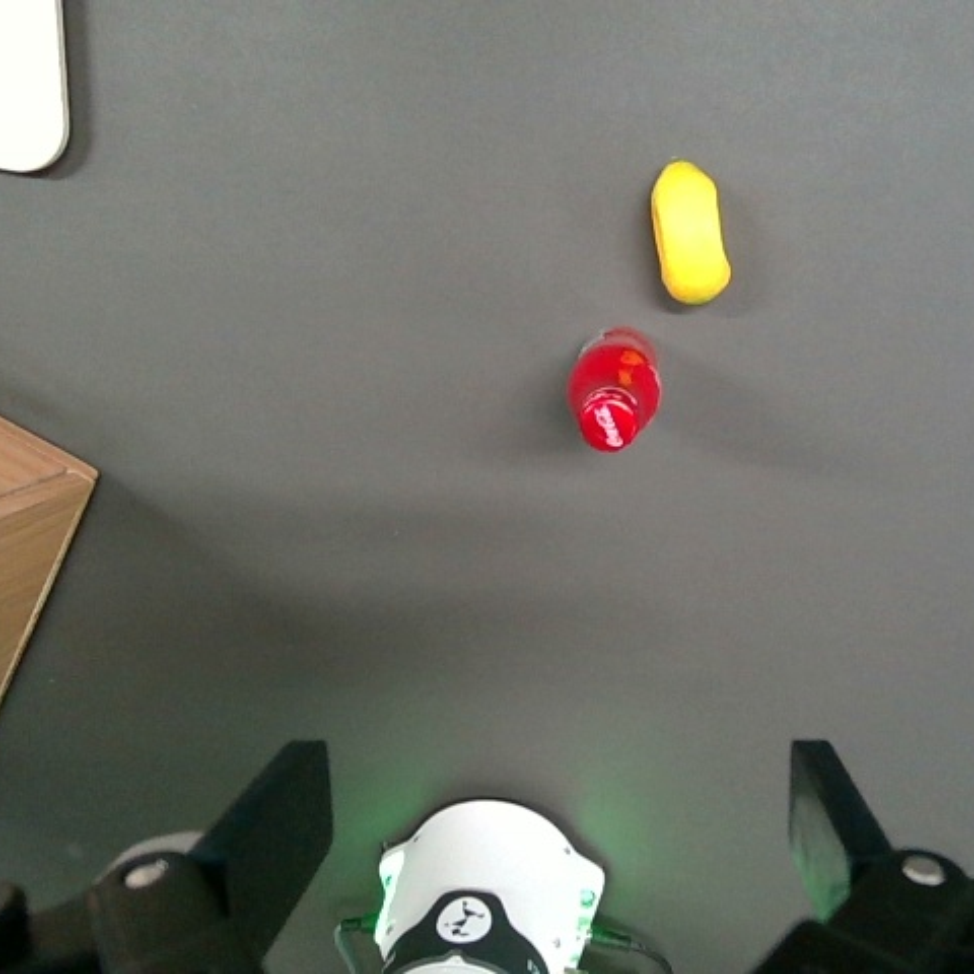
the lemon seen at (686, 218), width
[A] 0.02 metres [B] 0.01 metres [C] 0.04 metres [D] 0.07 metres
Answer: C
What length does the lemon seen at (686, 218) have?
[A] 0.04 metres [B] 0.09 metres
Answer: B
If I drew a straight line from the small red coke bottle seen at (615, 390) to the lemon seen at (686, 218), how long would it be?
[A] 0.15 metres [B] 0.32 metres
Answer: A
